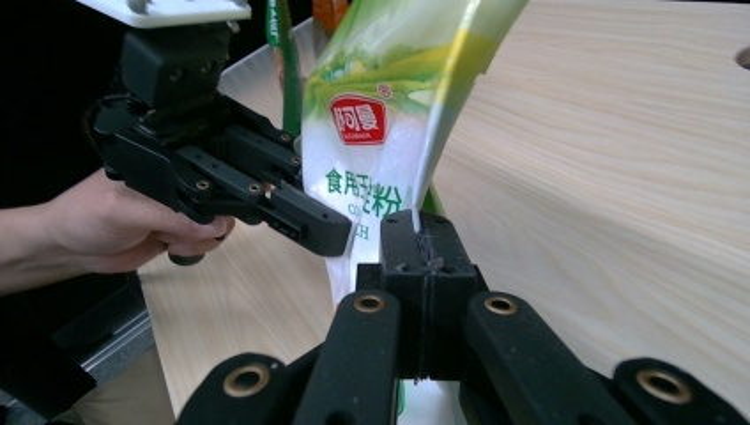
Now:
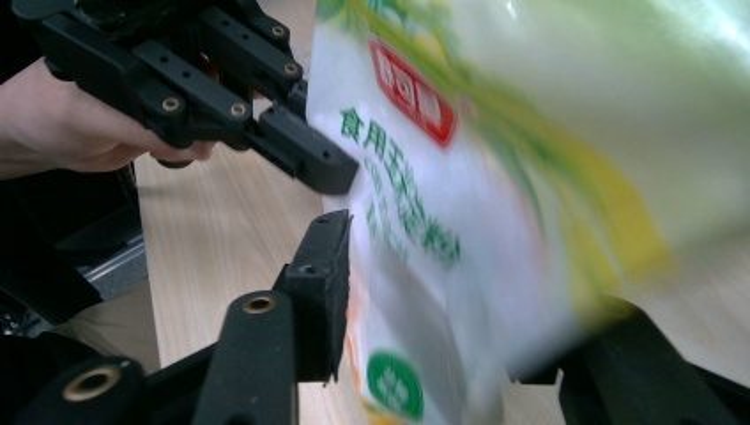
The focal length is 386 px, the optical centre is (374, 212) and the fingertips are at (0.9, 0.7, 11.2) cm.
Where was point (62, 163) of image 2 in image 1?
[89, 265]
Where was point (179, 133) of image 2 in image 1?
[205, 209]
